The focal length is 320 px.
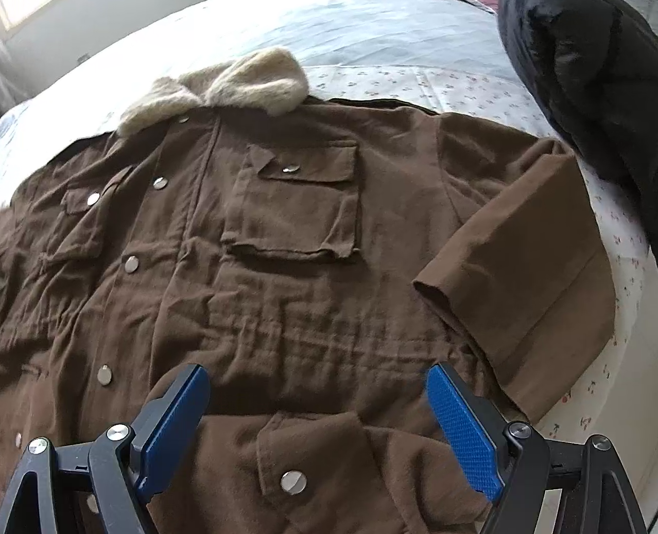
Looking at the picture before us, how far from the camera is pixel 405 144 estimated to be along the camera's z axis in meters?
0.292

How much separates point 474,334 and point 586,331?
0.355 feet

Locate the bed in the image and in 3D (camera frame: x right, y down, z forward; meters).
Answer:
[370,28], at (0.095, -0.522, 0.547)

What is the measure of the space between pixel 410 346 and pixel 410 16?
0.812 m

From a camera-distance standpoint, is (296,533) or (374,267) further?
(374,267)

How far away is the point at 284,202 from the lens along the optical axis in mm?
272

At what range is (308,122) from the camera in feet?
1.046

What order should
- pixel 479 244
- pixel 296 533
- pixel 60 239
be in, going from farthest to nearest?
1. pixel 60 239
2. pixel 479 244
3. pixel 296 533

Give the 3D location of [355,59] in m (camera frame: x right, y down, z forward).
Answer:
(0.047, -0.352, 0.456)

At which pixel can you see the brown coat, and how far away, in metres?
(237, 249), 0.249 metres

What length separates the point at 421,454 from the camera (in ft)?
0.521

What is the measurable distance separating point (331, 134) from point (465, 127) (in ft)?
0.456

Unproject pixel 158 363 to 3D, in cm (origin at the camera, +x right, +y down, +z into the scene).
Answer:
(-12.2, 6.9, 19.8)

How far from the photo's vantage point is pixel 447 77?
0.415 m

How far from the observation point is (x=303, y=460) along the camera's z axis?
15.6 centimetres

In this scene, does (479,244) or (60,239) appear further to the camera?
(60,239)

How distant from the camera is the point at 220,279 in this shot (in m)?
0.233

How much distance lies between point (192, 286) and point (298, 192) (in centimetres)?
12.3

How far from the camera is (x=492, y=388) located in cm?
18.4
